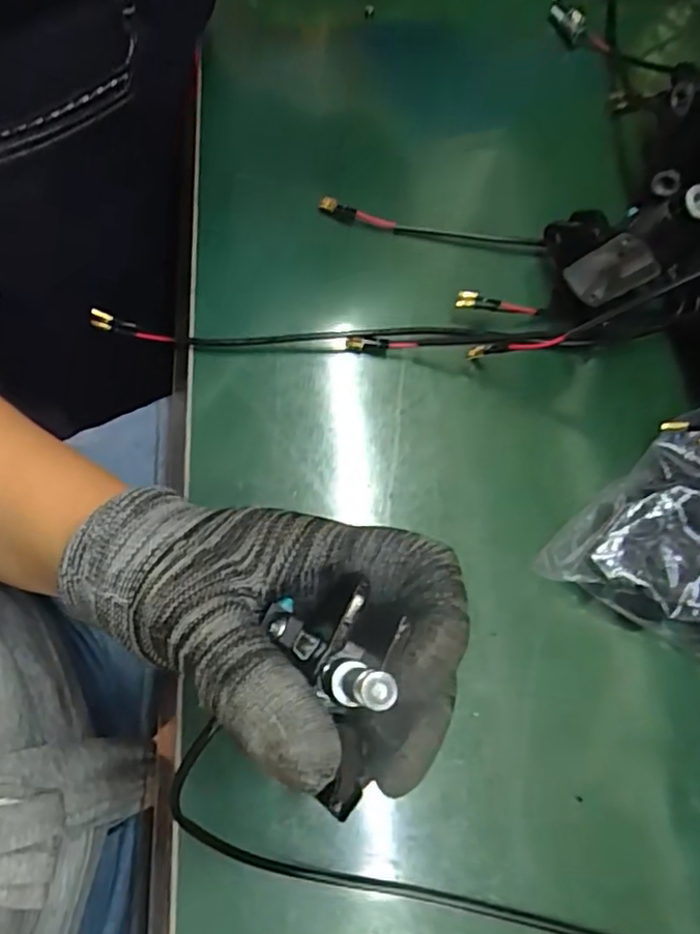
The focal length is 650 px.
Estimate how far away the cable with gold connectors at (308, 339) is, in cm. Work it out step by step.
Edge pixels: (88, 321), (588, 345)
Real size: about 25.8 cm
Apparent size = sqrt((588 - 88)^2 + (345 - 321)^2) = 501 px
Depth = focal length * real size / apparent size = 650 * 25.8 / 501 = 33.5 cm
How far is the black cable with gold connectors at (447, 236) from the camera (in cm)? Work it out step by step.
Edge pixels: (317, 205), (539, 252)
Real size: about 13.0 cm
Apparent size = sqrt((539 - 317)^2 + (252 - 205)^2) = 227 px
Depth = focal length * real size / apparent size = 650 * 13.0 / 227 = 37.2 cm
